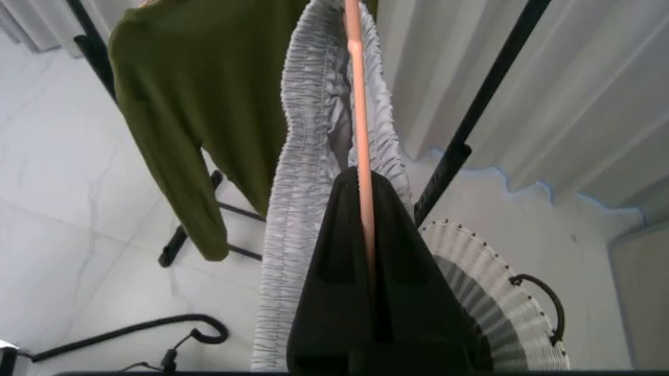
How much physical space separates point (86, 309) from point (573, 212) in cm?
181.7

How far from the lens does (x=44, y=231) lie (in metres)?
1.18

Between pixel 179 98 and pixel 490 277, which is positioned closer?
pixel 179 98

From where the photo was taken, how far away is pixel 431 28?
3.134 feet

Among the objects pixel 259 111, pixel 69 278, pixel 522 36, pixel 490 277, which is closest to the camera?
pixel 522 36

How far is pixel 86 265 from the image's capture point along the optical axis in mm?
1126

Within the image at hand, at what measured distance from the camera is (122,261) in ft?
3.76

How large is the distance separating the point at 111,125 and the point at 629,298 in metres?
2.12

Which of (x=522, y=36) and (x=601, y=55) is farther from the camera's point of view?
(x=601, y=55)

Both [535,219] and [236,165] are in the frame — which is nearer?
[236,165]

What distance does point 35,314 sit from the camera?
103.0cm

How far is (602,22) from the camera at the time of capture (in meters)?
0.78

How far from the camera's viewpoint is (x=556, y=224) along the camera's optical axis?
4.343 feet

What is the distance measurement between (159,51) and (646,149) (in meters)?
1.38

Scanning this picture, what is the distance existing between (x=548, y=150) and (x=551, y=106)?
0.18m

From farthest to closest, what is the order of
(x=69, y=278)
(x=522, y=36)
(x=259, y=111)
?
(x=69, y=278) > (x=259, y=111) > (x=522, y=36)

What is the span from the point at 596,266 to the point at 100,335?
172.6 centimetres

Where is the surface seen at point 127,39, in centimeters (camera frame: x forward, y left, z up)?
(38.9, 23.8, 17.2)

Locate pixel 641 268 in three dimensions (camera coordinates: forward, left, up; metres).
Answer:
(1.160, -1.096, -0.291)

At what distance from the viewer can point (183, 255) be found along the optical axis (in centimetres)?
117.7

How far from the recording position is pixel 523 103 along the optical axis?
1081 millimetres

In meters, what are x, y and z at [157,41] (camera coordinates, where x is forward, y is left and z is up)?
(0.406, 0.211, 0.177)

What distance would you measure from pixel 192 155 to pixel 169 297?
0.76 metres
